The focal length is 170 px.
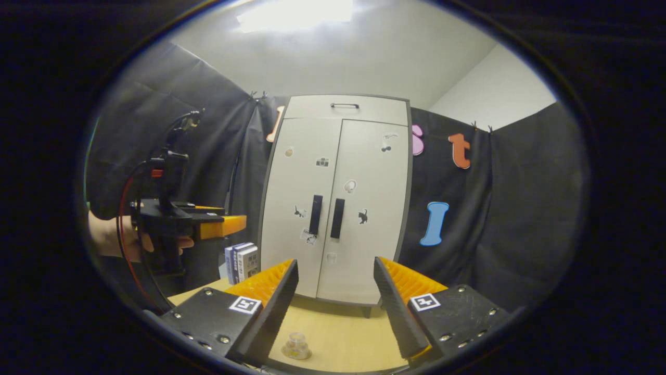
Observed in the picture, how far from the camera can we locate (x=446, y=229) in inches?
33.30

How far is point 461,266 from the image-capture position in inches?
31.62

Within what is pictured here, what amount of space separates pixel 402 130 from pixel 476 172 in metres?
0.780

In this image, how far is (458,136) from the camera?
86.6 centimetres

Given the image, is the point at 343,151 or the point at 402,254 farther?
the point at 402,254

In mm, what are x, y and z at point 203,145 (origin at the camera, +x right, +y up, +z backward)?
(-687, 275, -644)

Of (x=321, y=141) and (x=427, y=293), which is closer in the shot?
(x=427, y=293)

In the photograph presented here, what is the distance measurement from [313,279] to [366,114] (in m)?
0.741

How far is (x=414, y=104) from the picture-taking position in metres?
2.294

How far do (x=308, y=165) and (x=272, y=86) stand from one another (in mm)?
2561

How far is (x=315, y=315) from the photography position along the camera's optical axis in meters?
0.520

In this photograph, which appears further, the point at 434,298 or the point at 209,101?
the point at 209,101

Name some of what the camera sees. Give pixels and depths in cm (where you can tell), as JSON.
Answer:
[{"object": "worktop", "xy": [338, 333]}, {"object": "cabinet", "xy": [338, 200], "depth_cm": 51.8}]

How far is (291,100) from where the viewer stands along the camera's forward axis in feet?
2.112

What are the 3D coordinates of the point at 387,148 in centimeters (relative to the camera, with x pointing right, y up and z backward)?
(18.2, 16.7, -53.2)

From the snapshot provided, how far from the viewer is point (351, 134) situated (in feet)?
1.811

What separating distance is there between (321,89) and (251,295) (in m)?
2.873

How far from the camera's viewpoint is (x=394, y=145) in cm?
53.1
